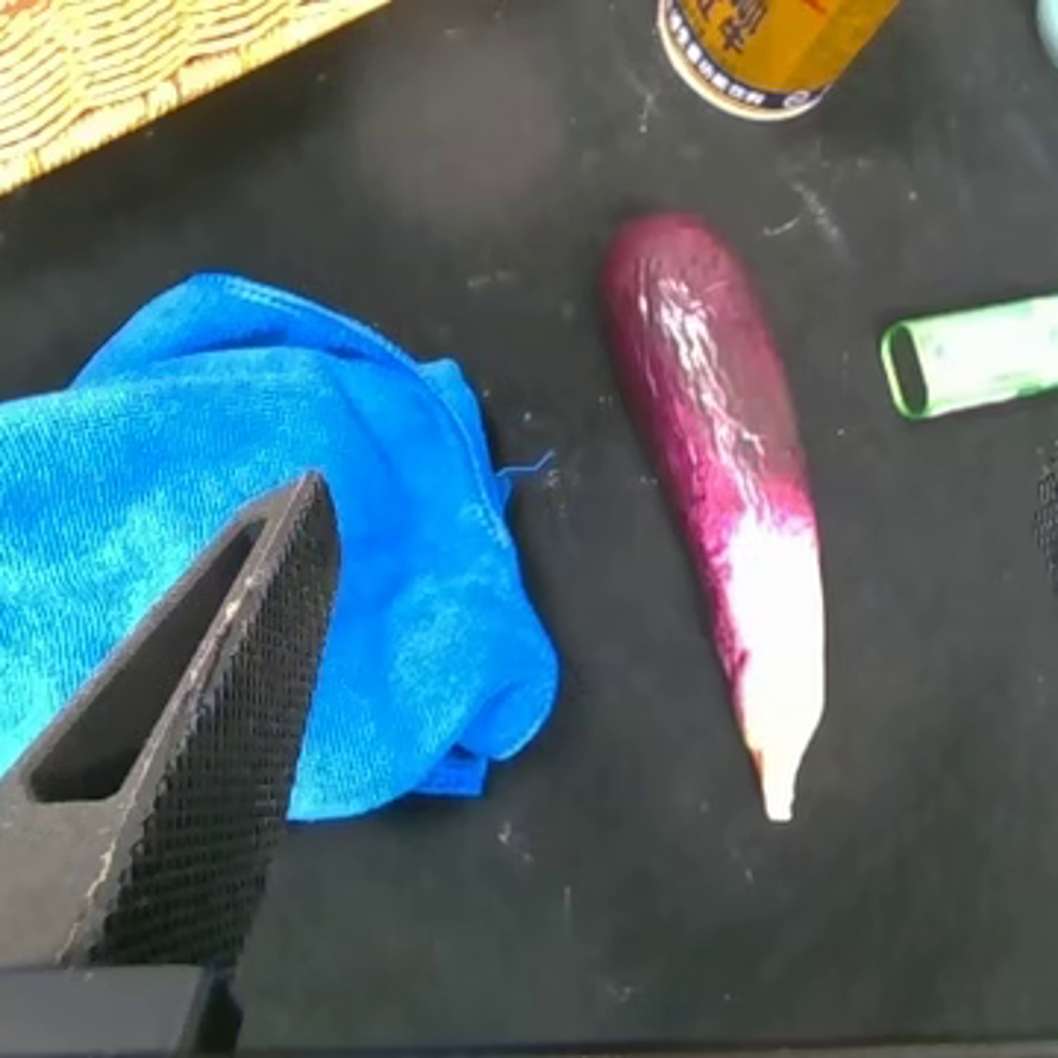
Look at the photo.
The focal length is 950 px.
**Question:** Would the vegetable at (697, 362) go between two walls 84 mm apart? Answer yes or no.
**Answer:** Yes

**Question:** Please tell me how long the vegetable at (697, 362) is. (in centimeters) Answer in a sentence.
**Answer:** The physical length of the vegetable at (697, 362) comes to roughly 14.9 cm.

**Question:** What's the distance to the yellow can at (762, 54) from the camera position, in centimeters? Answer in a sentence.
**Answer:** Relative to the camera, the yellow can at (762, 54) sits at a depth of 29.0 cm.

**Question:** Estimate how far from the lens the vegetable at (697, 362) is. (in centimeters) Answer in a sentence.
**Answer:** In this image, the depth of the vegetable at (697, 362) is roughly 25.5 cm.

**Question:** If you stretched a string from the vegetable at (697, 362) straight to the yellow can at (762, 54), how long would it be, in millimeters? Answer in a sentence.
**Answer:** A string stretched from the vegetable at (697, 362) to the yellow can at (762, 54) would measure 110 mm.

